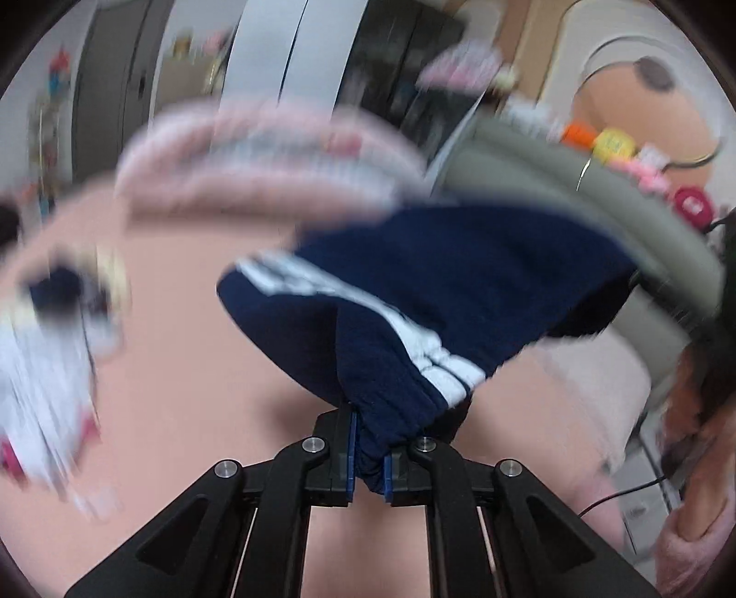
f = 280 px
- camera to the spot at <124, 324> distance pls
Reply in plain English.
- Seen from the camera, the spot at <124, 324> lies at a depth of 356 mm.
- Find the depth of the spot at <166, 144>. Reply in plain English.
- The camera is separated from the spot at <166, 144> by 467 mm.
- Find which of the spot at <385, 152> and the spot at <555, 463> lies farther from the camera. Reply in plain English.
- Comparing the spot at <555, 463> and the spot at <385, 152>, the more distant object is the spot at <385, 152>.
- The spot at <423, 189> or the spot at <167, 301>, farther from camera? Reply in plain English.
- Comparing the spot at <167, 301> and the spot at <423, 189>, the more distant object is the spot at <423, 189>.
- camera to the spot at <174, 398> distance pls
Reply in plain English.
- The estimated depth of the spot at <174, 398> from the camera is 311 mm.
